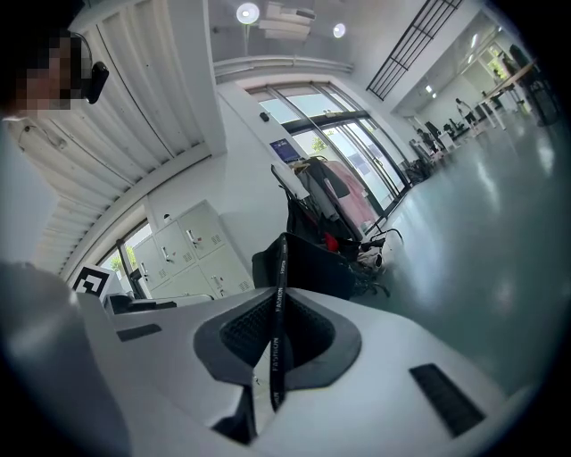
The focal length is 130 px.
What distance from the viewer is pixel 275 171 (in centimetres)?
119.0

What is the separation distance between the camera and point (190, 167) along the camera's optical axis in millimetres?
1596

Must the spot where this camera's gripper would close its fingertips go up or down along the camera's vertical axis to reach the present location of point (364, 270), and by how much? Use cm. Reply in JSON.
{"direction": "down", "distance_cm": 34.7}

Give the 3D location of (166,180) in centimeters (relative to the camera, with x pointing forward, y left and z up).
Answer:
(148.8, 164.0, 62.1)

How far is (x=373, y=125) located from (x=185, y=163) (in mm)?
5078

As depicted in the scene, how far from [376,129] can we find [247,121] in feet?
12.808

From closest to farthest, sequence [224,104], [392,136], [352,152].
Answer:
[224,104] → [352,152] → [392,136]

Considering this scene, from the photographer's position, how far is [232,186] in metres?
1.643

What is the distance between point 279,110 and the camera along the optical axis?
2.602 meters

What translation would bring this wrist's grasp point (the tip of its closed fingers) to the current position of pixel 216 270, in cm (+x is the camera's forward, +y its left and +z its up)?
(88.9, 53.6, -31.8)

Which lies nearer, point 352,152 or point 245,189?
point 245,189

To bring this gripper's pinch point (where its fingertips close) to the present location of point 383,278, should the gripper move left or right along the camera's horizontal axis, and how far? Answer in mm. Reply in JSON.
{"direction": "right", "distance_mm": 999}

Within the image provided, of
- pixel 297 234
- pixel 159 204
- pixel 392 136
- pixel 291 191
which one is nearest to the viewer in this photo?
pixel 297 234

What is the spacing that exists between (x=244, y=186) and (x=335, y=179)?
111.2 cm

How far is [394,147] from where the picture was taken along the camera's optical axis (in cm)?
314.4

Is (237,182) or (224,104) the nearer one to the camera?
(237,182)

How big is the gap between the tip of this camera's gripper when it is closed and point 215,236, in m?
1.104

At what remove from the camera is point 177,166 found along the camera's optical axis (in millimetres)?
1492

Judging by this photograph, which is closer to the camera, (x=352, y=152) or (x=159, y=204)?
(x=159, y=204)

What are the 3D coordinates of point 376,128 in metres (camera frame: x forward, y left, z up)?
(3.205, -2.948, 3.064)

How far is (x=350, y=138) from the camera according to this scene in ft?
9.034

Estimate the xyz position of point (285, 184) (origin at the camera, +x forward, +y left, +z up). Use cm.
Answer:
(116.4, -1.3, 36.1)

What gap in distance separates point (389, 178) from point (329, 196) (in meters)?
2.711

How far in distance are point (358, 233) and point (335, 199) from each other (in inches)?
15.43

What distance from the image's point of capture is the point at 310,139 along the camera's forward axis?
8.236ft

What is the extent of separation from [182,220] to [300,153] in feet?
5.855

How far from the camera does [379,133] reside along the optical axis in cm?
314.3
